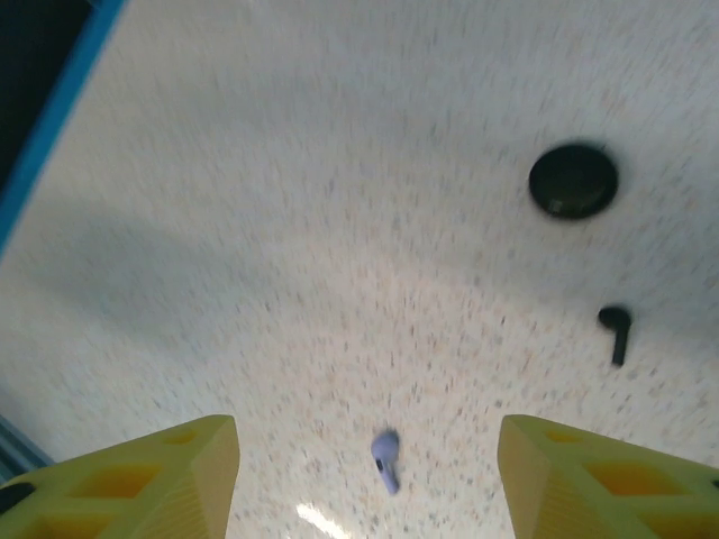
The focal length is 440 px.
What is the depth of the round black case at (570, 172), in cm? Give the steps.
Actual size ≈ 4.6 cm
Edge pixels: (563, 145), (584, 218)
Size in the image = √((584 - 563)² + (218 - 145)²) = 76 px
Depth = focal length · actual size / size in the image = 440 · 4.6 / 76 = 26.6 cm
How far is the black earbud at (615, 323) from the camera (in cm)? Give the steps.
Actual size ≈ 2.6 cm
Edge pixels: (610, 306), (625, 354)
Size in the image = √((625 - 610)² + (354 - 306)²) = 50 px
Depth = focal length · actual size / size in the image = 440 · 2.6 / 50 = 22.9 cm
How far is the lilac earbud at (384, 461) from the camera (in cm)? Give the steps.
Actual size ≈ 3.2 cm
Edge pixels: (384, 484), (386, 428)
Size in the image = √((386 - 384)² + (484 - 428)²) = 56 px
Depth = focal length · actual size / size in the image = 440 · 3.2 / 56 = 25.1 cm
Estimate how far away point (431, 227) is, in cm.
29.9
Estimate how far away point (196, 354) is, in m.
0.349
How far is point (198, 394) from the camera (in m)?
0.337
